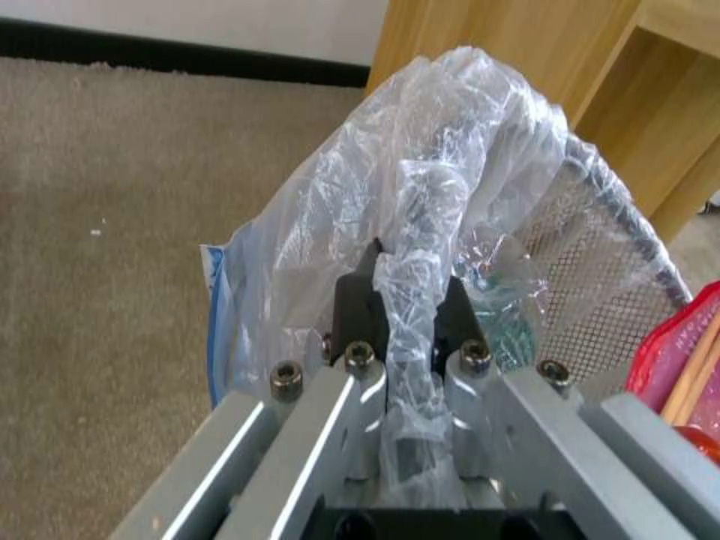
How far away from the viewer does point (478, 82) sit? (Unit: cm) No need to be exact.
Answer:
It's 13cm away.
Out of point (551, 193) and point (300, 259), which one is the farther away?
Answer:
Point (551, 193).
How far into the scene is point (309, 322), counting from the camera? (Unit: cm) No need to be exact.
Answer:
It's about 13cm away.
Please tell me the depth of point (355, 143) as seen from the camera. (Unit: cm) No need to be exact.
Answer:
Close to 13cm.
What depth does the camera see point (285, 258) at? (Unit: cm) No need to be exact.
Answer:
Its depth is about 13cm.
